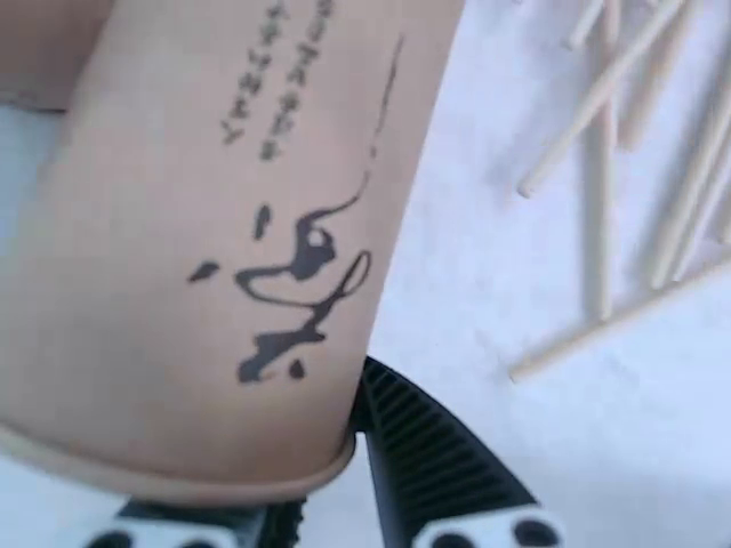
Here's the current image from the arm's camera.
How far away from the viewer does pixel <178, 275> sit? 109 millimetres
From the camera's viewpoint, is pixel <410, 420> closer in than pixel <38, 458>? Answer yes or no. no
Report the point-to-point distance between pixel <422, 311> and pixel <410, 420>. 35 millimetres
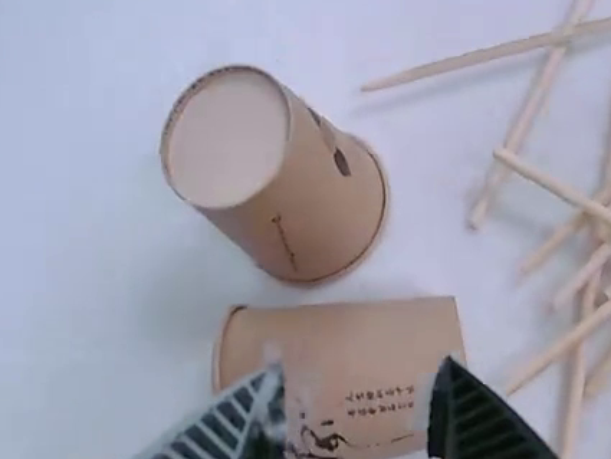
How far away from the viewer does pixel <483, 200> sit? 263 millimetres
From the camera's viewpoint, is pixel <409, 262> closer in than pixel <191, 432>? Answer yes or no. no
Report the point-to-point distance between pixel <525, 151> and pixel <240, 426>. 193 millimetres
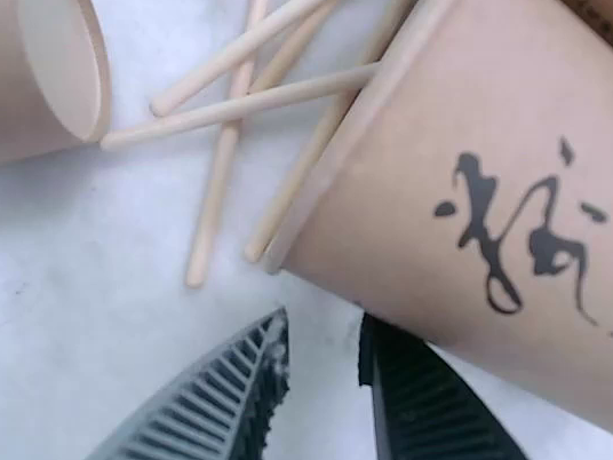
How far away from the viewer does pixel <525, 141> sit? 87 millimetres
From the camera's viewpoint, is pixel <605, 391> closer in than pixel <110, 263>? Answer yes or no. yes
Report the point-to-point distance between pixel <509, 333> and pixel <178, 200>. 106 millimetres
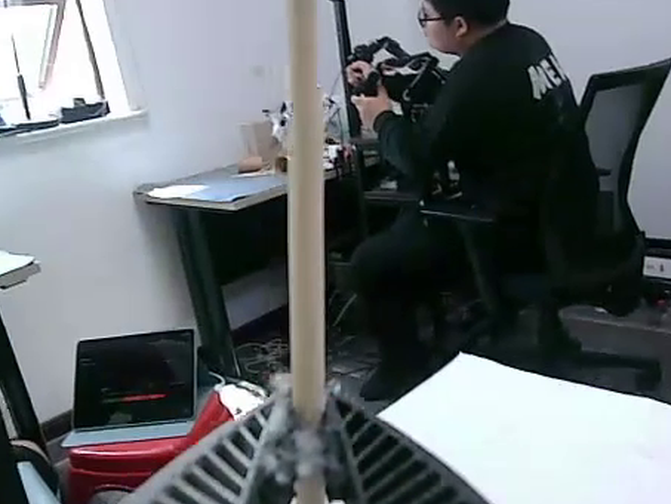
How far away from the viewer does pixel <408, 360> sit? 1915 millimetres
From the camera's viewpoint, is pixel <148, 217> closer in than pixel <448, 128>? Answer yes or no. no
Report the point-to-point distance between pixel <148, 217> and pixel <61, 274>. 342 millimetres
